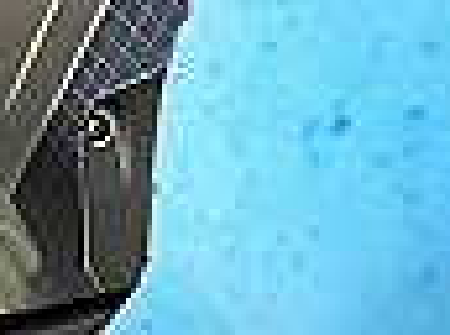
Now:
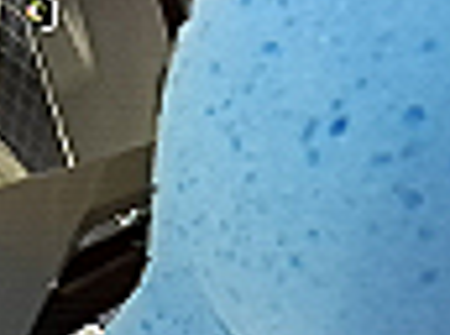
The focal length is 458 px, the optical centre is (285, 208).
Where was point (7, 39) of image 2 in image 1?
[56, 132]
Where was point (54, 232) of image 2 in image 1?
out of view
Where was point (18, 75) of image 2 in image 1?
[56, 165]
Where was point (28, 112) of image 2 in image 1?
[56, 197]
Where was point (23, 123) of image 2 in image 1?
[47, 205]
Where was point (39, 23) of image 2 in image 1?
[93, 138]
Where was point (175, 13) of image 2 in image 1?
hidden
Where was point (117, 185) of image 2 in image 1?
out of view
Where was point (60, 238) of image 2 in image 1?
out of view
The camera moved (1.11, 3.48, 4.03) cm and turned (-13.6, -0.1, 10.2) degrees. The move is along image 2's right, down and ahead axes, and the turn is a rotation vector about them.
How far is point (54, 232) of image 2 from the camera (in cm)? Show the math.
In image 1: out of view, so can't triangulate
Depth: about 18.6 cm
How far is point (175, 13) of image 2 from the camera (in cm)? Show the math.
In image 1: hidden, so can't triangulate
Depth: about 52.2 cm
